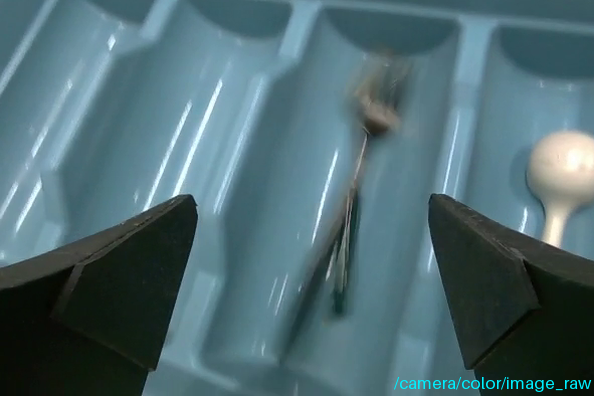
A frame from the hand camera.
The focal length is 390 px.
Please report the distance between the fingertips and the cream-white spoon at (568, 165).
17.2cm away.

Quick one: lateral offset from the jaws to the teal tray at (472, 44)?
10.0cm to the right to line up with the teal tray at (472, 44).

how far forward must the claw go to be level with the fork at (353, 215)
It's 5.8cm.

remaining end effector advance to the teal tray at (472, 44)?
Estimated 13.1cm.

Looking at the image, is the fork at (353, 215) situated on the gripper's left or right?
right

